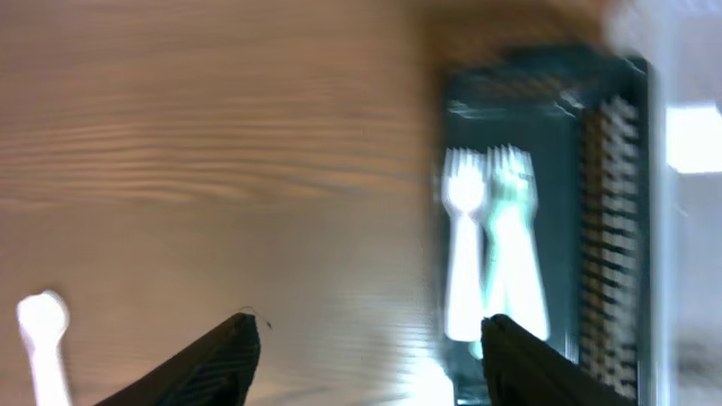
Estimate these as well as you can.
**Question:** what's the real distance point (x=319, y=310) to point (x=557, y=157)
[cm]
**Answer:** 24.7

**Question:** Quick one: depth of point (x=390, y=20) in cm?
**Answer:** 32.2

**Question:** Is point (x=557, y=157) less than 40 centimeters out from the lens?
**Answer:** Yes.

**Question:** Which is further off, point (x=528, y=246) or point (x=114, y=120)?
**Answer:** point (x=114, y=120)

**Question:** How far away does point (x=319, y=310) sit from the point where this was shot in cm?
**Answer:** 34.2

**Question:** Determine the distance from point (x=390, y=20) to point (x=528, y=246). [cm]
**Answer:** 22.8

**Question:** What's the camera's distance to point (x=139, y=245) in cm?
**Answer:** 37.1

